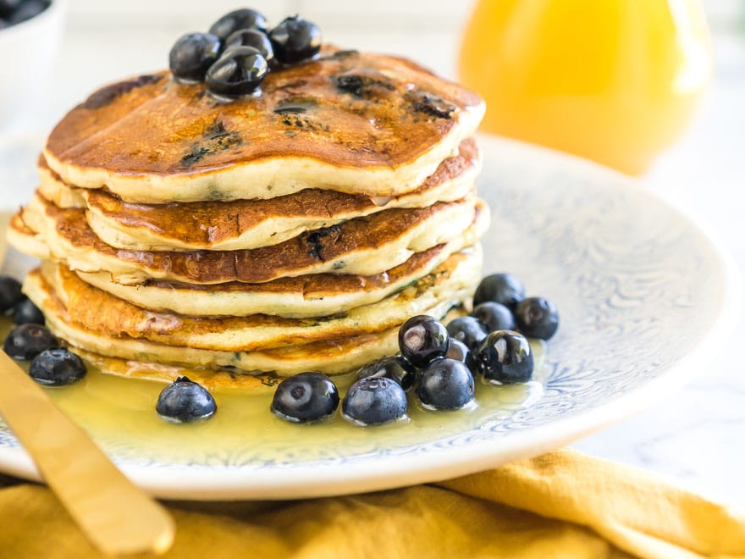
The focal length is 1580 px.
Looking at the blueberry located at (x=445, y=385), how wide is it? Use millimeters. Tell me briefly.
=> About 13 millimetres.
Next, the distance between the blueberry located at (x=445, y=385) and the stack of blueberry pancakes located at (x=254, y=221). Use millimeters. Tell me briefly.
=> Just about 58 millimetres.
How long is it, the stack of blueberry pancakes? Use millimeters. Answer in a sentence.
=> I'd guess 112 millimetres.
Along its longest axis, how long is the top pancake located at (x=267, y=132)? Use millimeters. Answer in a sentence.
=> I'd put the top pancake located at (x=267, y=132) at 107 millimetres.
